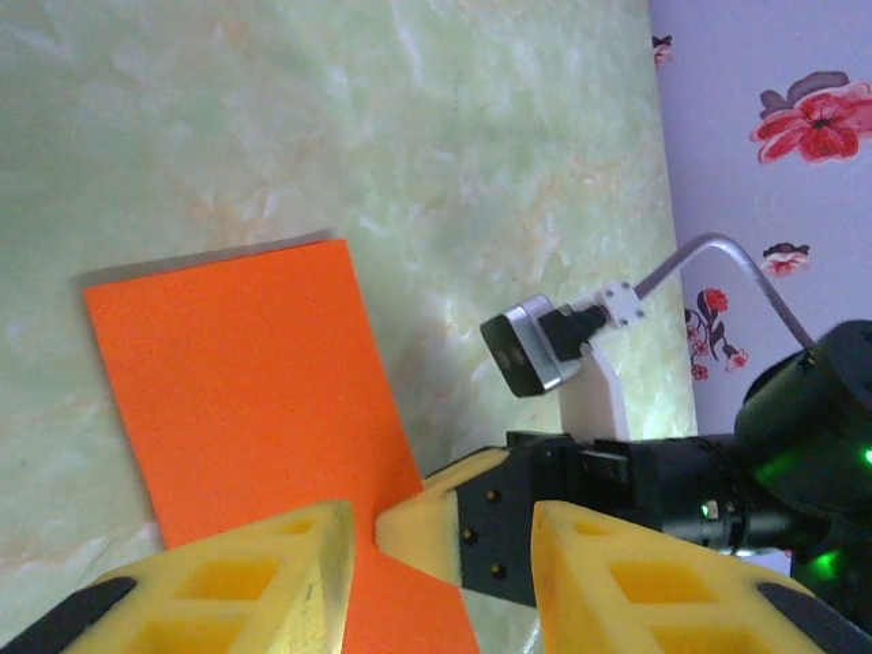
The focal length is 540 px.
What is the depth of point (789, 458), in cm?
20.1
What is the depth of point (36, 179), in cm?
14.9
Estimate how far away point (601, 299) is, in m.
0.232
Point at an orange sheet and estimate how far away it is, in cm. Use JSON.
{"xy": [247, 375], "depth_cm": 19.4}
